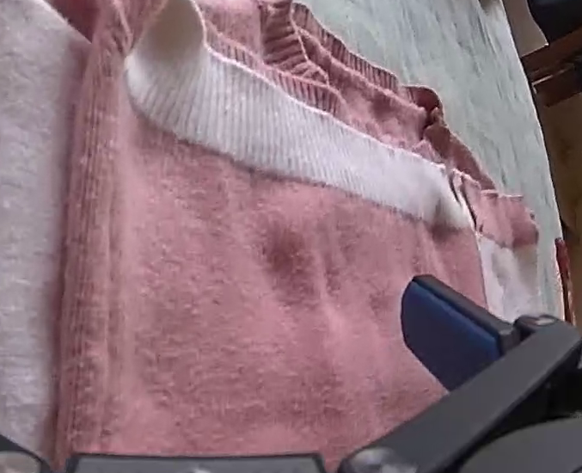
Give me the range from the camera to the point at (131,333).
5.8 inches
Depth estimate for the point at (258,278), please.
8.0 inches
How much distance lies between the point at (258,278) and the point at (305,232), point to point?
1.1 inches
